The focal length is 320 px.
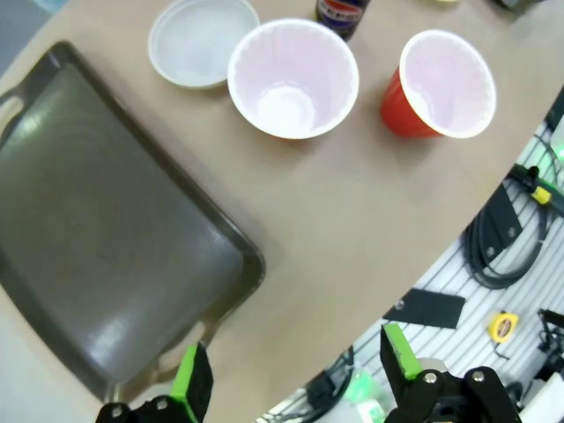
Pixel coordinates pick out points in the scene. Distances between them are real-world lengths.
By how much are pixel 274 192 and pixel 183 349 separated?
7.99 inches

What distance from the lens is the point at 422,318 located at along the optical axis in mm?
480

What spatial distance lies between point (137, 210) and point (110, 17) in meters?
0.255

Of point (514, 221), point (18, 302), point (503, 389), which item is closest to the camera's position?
point (503, 389)

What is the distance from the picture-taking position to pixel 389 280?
339 mm

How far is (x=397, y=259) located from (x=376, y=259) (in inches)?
1.01

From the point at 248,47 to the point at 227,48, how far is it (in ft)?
0.370

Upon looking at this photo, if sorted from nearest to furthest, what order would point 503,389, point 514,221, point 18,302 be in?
point 503,389
point 18,302
point 514,221

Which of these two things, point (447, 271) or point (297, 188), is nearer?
point (297, 188)

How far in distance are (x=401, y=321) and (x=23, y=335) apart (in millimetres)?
579

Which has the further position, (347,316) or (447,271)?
(447,271)

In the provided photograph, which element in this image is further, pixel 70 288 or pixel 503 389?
pixel 70 288

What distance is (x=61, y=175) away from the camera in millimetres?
313

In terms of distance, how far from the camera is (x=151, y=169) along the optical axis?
31.9cm

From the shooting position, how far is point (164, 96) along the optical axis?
319mm

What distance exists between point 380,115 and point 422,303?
1.048 feet

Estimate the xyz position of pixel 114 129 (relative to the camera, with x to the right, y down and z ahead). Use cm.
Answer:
(-18.7, -9.8, 31.5)

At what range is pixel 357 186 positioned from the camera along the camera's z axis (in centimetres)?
33.3

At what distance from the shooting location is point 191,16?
28.7cm

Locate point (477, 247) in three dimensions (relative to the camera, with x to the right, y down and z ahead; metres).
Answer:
(0.333, 0.052, 0.474)

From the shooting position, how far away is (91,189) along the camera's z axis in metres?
0.316

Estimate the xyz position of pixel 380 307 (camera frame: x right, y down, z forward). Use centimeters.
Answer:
(11.1, 10.3, 34.0)

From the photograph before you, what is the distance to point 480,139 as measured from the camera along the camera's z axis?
13.34 inches
